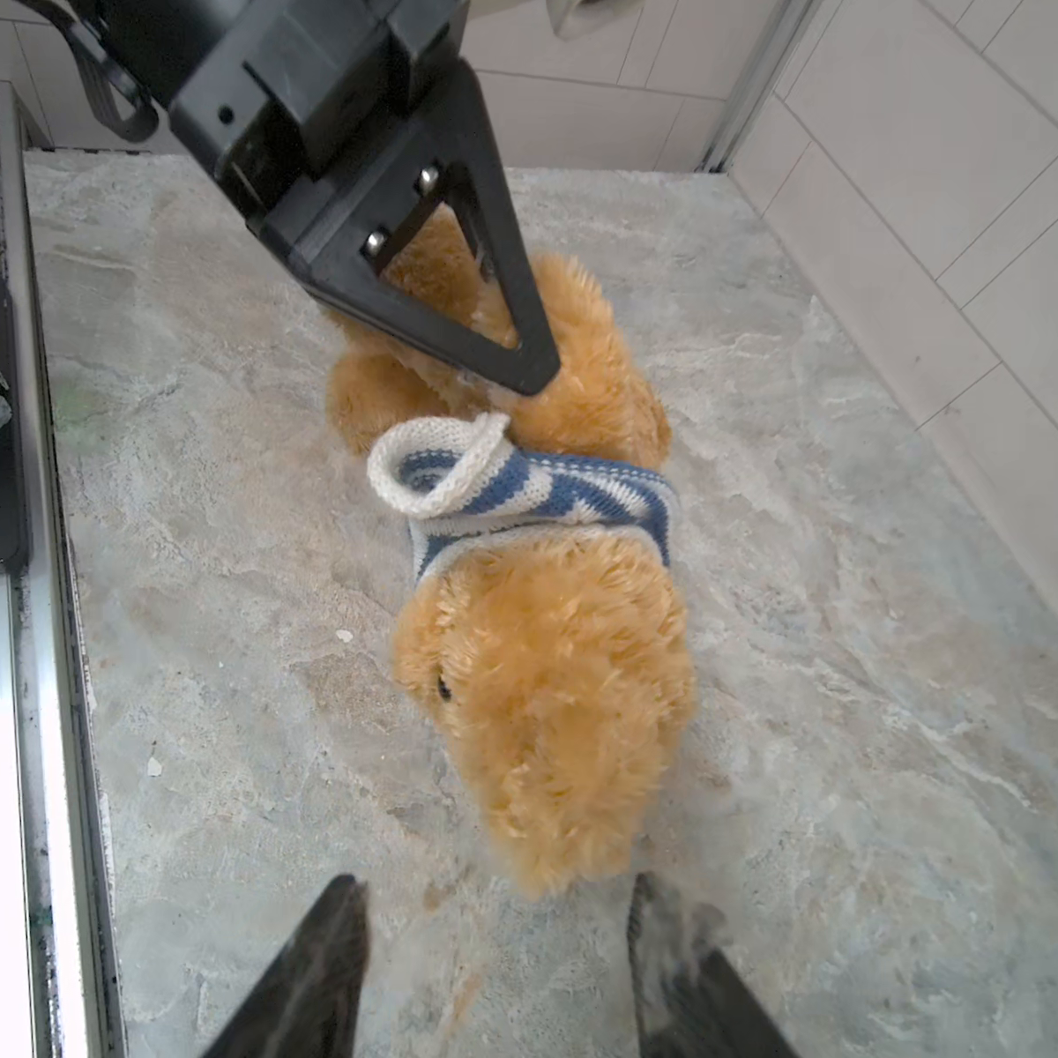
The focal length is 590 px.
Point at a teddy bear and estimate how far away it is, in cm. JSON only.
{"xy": [551, 677], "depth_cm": 19.8}
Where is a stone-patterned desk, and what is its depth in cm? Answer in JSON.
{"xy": [908, 697], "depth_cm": 42.8}
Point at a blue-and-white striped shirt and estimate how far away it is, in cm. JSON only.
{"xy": [551, 495], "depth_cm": 19.6}
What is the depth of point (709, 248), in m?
0.630
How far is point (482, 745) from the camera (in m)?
0.205
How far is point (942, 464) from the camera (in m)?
0.574
